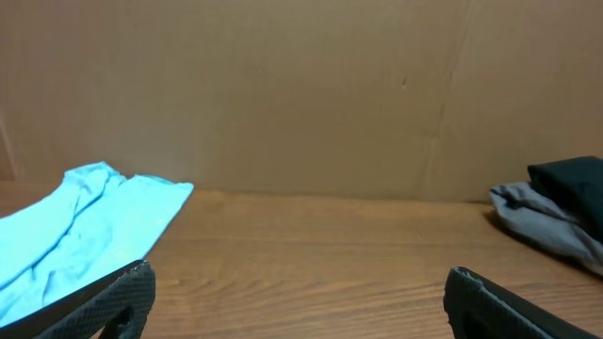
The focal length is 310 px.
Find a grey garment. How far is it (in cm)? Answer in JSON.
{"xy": [532, 217], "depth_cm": 56.4}
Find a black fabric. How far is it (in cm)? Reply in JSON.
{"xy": [566, 179], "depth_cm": 54.1}
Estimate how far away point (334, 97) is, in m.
0.582
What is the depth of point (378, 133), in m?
0.625
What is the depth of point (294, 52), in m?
0.538
